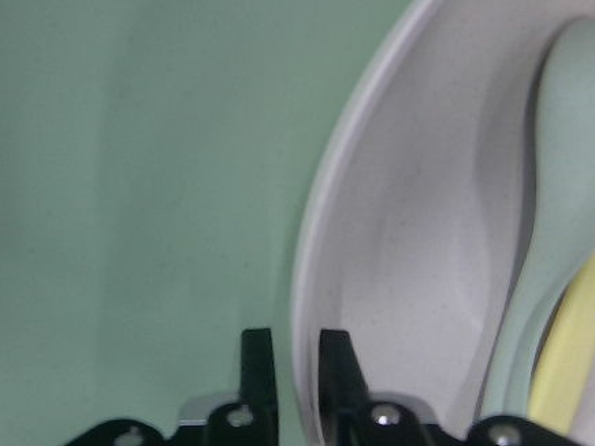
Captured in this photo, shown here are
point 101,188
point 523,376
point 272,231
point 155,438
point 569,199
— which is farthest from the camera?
point 523,376

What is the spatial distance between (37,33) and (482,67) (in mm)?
108

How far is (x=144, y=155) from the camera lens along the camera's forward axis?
137mm

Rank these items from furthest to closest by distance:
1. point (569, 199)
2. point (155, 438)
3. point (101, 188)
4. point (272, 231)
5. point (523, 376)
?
point (523, 376) > point (569, 199) > point (272, 231) > point (101, 188) > point (155, 438)

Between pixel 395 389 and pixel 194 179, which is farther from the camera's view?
pixel 395 389

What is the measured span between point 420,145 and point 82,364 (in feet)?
0.32

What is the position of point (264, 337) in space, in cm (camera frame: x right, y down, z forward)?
(-0.8, 2.6, 14.8)

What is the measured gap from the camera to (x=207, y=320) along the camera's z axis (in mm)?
158

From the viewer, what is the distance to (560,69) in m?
0.17

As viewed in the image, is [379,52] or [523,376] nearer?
[379,52]

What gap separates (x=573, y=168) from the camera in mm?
178

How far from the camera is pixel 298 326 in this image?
0.525 feet

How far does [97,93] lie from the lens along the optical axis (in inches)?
5.05

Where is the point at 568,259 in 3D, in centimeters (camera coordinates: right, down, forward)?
(7.7, 1.0, 18.9)

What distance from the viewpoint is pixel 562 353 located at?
0.676 ft

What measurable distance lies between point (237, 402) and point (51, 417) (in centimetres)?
5.6

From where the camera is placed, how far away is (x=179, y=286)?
15.1 centimetres

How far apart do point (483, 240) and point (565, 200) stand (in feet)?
0.08

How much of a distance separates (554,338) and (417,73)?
0.328 feet

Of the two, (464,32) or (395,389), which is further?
(395,389)

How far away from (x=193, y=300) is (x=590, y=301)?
12.5cm

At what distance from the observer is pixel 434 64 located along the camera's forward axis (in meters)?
0.16

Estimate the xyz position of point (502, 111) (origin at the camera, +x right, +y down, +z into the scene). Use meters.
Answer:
(0.055, -0.030, 0.175)
